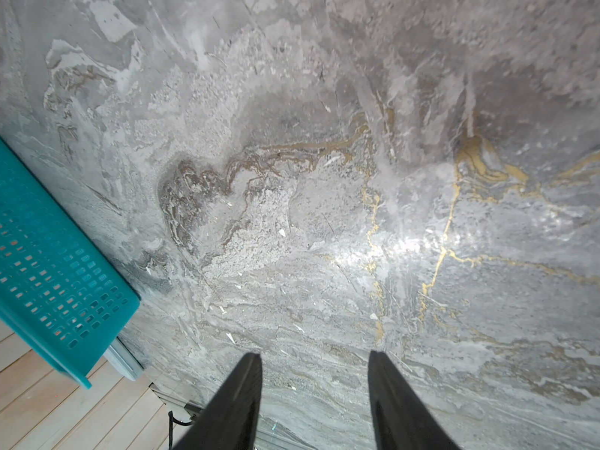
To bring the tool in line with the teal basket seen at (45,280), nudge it left.
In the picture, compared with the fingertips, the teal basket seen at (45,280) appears higher.
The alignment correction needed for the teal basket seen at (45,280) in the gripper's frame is 13.0 in left and 4.1 in down.
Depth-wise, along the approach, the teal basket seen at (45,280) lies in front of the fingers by 6.9 in.
